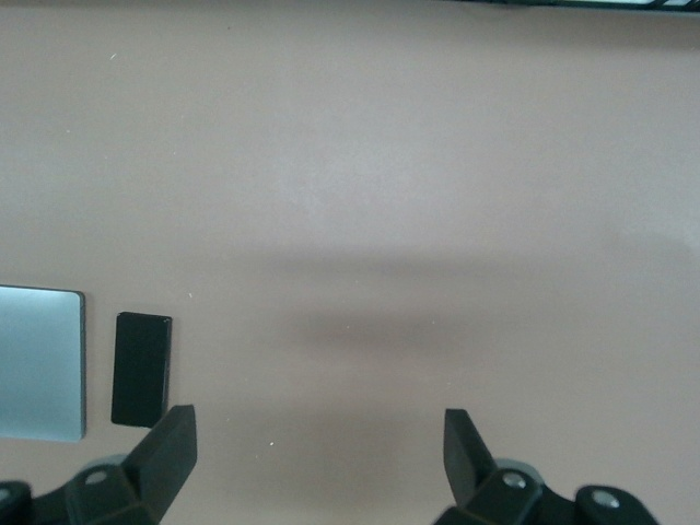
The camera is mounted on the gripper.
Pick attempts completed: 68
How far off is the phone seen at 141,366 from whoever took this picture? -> I'd estimate 567mm.
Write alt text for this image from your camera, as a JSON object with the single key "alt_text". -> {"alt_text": "View from a robot's gripper over a pale surface, with a silver-blue flat item and a black rectangular object at the left and two dark fingers at the bottom."}
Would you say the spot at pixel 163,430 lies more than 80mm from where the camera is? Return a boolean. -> True
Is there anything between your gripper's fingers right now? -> No, the gripper is open and isn't holding anything.
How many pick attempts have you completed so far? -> I have completed 68 pick attempts.
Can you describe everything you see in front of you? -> A plain, pale greyish-beige surface with a few light specks fills most of the view, with soft shadows across its middle. On the left, a flat silver-blue item with rounded corners is cut off by the edge of the photo, and a slim black rectangular object lies beside it. Two dark gripper fingers reach in from the bottom, and part of a dark-framed object shows at the top right.
